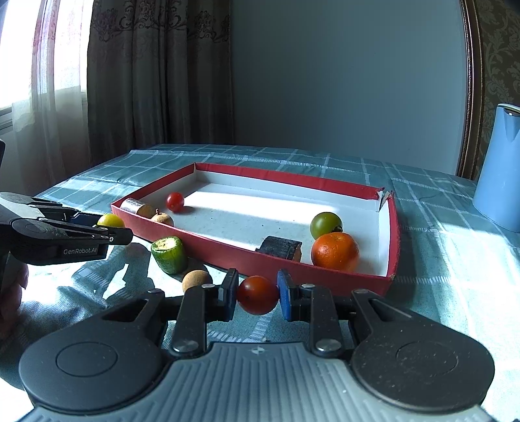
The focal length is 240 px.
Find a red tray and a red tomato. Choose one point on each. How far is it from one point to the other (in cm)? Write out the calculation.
Red tray: at (394, 234), depth ≈ 21.6 cm
Red tomato: at (258, 294), depth ≈ 11.7 cm
Difference in the image plane ≈ 13.9 cm
Depth difference = 21.6 - 11.7 = 9.9 cm
Distance = √(difference in the image plane² + depth difference²) = √(13.9² + 9.9²) = 17.1 cm
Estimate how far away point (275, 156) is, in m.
0.576
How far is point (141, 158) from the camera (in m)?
0.595
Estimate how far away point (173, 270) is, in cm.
21.0
